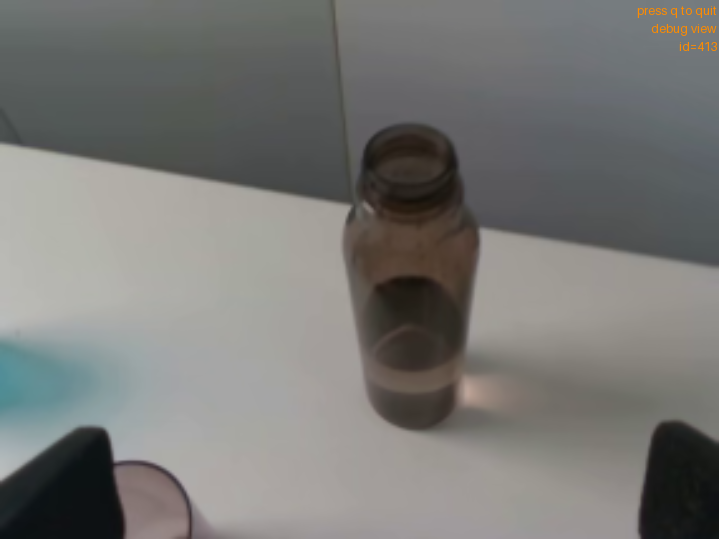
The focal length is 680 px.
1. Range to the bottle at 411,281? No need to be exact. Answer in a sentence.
It's 323 millimetres away.
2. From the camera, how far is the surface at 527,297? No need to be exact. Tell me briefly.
Looks like 495 millimetres.
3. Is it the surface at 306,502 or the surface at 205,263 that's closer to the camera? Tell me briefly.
Closer: the surface at 306,502
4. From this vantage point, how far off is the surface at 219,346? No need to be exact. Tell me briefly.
476 millimetres, roughly.
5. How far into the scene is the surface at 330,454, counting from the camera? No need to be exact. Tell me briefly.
About 422 millimetres.
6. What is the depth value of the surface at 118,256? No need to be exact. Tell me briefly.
Somewhere near 530 millimetres.
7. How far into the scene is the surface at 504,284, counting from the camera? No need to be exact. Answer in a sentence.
It's about 504 millimetres away.
